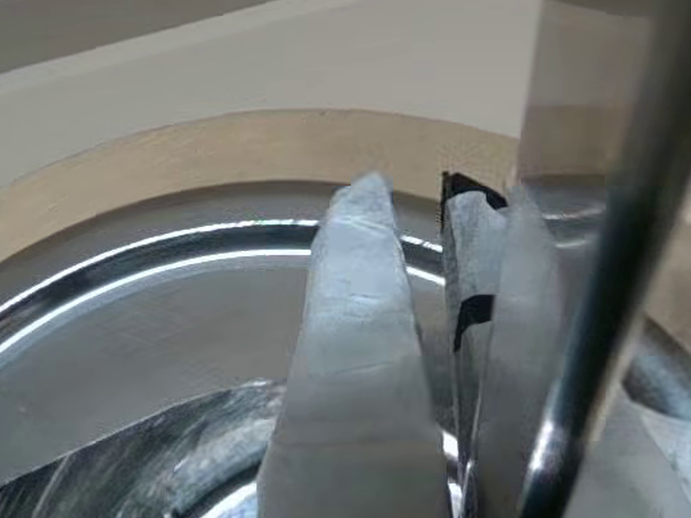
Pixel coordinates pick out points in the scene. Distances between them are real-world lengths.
Let me check the distance from the spot at pixel (118, 108) to the spot at pixel (13, 223). A rough figure will do.

approx. 2 in

Measure the straight-line distance from the spot at pixel (295, 230) to the spot at pixel (109, 314). A rough figure will do.

approx. 2 in

i need the depth for the spot at pixel (118, 108)
A rough figure will do.

approx. 10 in

Does the spot at pixel (295, 230) fall at a range of less than 20 in from the camera? (Y/N)

Y

Estimate the camera's range to the spot at pixel (202, 152). A rough figure will do.

approx. 9 in

Say whether the spot at pixel (307, 84) is located less than 5 in from the camera that shot this. (Y/N)

N

Depth to the spot at pixel (109, 314), please. A rough figure will do.

approx. 9 in

